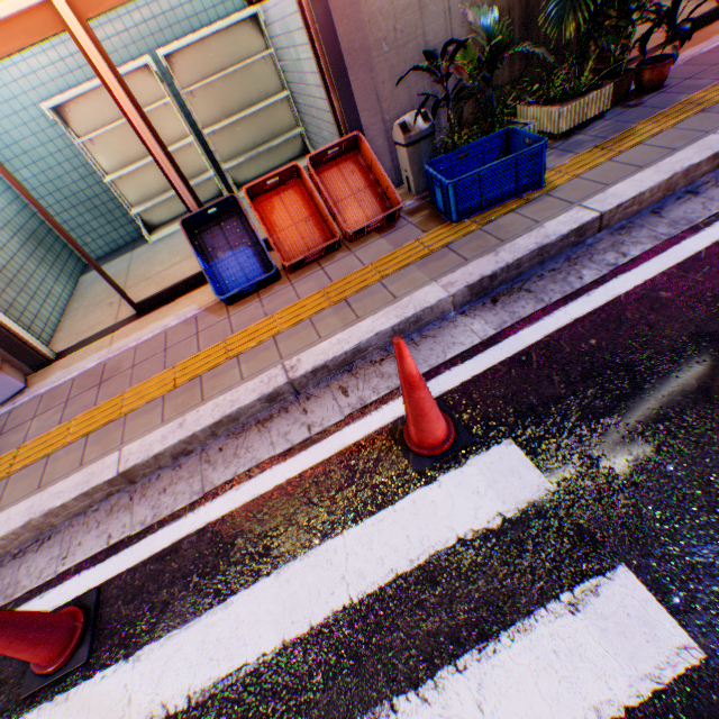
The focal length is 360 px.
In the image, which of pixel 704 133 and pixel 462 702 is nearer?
pixel 462 702

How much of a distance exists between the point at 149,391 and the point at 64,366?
1.68 m

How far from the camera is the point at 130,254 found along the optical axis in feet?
19.4

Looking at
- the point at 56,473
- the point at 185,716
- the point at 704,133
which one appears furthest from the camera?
the point at 704,133

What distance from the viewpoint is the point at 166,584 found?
2.12m

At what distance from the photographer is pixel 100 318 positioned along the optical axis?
14.9 feet

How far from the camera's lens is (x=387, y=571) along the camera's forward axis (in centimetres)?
181

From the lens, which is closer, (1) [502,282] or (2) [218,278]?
(1) [502,282]

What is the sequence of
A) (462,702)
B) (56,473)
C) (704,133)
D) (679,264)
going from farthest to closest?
(704,133) > (56,473) > (679,264) > (462,702)

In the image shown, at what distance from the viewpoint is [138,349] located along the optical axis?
369 cm

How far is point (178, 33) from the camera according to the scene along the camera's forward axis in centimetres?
506

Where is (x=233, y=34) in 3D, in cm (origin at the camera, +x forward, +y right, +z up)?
(516, -181, 466)

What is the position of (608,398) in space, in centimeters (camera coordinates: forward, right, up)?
(204, 141, -22)

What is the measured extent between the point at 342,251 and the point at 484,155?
173cm

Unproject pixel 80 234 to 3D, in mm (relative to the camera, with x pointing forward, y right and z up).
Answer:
(6008, -4665, 2093)

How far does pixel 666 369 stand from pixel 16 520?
4379 millimetres

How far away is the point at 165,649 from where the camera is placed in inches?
74.2

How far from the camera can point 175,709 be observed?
5.56 feet

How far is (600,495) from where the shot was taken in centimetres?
174

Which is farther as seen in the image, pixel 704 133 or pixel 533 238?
pixel 704 133

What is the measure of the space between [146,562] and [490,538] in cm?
208

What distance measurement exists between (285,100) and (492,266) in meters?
5.13

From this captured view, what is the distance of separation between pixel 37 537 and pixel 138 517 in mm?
870
